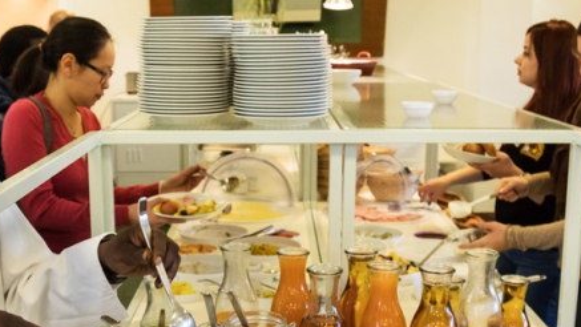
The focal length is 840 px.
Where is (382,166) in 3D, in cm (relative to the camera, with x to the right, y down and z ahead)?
(37, 2, 347)

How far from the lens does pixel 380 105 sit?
2091mm

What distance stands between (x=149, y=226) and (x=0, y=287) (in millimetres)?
338

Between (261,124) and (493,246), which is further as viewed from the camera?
(493,246)

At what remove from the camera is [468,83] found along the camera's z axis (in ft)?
23.2

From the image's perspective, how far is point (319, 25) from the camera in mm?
7059

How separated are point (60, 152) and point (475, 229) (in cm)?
188

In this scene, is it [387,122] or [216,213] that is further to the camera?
[216,213]

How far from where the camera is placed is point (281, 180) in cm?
345

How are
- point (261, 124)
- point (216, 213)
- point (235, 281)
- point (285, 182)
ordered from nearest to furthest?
point (235, 281)
point (261, 124)
point (216, 213)
point (285, 182)

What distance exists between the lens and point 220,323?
1402mm

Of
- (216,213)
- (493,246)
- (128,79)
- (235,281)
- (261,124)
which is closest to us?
(235,281)

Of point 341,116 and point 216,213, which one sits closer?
point 341,116

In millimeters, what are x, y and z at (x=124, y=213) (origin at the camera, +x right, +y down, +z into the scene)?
(-530, 158, 2623)

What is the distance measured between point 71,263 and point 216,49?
0.65m

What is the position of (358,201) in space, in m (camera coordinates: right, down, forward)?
(0.27, 0.16, 3.43)

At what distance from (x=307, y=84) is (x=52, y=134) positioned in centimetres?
98

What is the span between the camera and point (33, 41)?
3.26m

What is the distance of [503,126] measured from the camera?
5.42 ft

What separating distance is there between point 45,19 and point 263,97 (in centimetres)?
552

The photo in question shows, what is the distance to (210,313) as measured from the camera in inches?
51.9

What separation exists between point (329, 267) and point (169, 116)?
1.96 ft

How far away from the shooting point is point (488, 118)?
1798 millimetres
